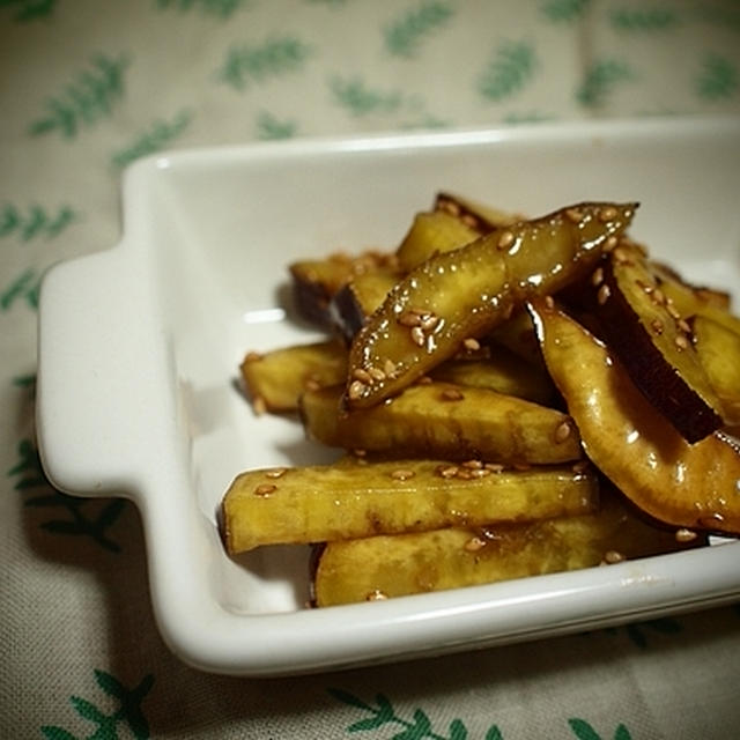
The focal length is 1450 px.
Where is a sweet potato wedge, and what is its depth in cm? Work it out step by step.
Pixel: (480, 555)
Edge pixels: (313, 579), (698, 538)
Span in the image = √((698 − 313)² + (579 − 538)²) = 387 px
Physical span ≈ 5.7 cm
Distance = focal length × physical span ÷ span in the image = 1450 × 5.7 ÷ 387 = 21.4 cm
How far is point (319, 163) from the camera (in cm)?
26.7
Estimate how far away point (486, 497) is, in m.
0.213
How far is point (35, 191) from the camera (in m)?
0.301
